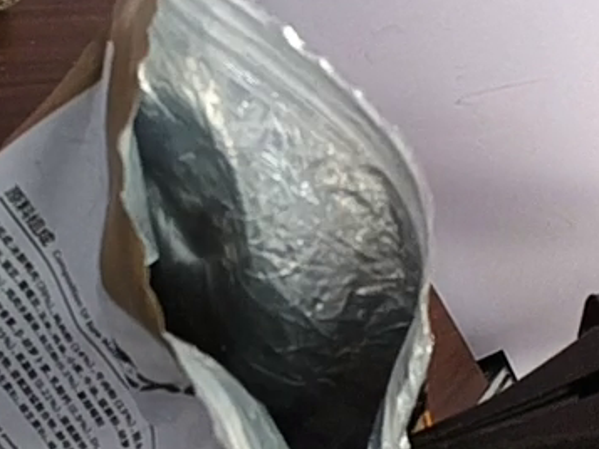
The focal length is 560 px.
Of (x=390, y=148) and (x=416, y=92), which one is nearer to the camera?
(x=390, y=148)

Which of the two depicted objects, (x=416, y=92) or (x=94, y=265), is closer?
(x=94, y=265)

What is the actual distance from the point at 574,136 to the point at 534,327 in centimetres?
25.8

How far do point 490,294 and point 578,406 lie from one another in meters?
0.642

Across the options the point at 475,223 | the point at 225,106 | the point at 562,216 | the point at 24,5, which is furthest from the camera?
the point at 475,223

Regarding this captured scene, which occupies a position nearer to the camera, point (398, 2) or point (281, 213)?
point (281, 213)

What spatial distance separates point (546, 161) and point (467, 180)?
0.112m

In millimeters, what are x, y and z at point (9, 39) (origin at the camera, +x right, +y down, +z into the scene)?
(-274, -186, 478)

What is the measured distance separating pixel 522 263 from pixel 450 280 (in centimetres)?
10.8

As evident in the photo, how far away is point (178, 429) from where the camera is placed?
128 millimetres

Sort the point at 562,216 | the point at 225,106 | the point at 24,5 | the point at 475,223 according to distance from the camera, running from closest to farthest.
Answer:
the point at 225,106
the point at 24,5
the point at 562,216
the point at 475,223

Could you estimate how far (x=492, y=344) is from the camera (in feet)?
2.471

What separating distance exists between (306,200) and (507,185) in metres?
0.639

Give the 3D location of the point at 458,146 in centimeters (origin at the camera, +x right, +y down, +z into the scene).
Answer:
(21.5, -10.7, 74.0)

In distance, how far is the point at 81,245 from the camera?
5.37 inches

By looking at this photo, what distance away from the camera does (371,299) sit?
0.142m

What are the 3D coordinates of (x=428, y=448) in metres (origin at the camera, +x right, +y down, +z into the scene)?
(0.036, 0.059, 0.141)

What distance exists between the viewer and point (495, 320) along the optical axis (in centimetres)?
74.6

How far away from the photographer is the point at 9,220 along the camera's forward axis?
0.139 metres

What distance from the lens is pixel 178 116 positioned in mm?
129

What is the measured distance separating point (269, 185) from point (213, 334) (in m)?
0.044

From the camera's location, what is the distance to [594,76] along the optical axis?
0.620 meters

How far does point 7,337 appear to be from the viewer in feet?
0.464
